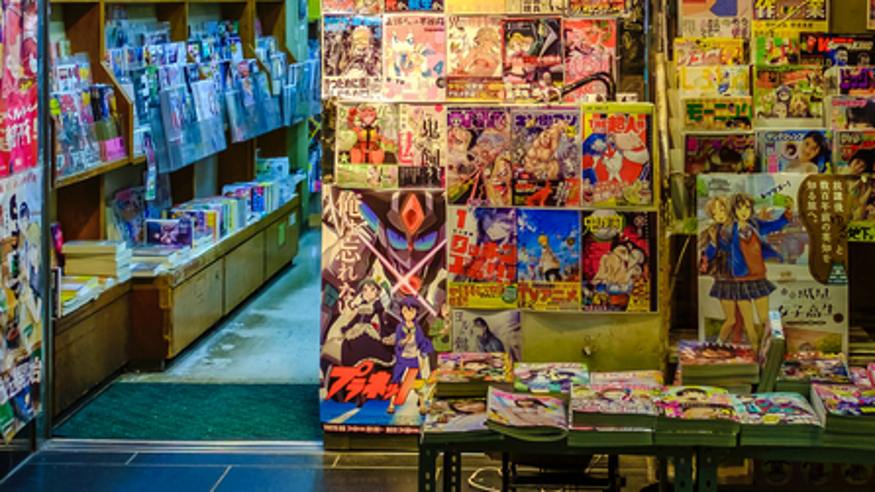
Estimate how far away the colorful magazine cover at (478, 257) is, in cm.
450.8
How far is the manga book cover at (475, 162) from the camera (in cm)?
449.6
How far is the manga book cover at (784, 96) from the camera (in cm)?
437.5
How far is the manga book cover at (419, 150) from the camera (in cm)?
462.9
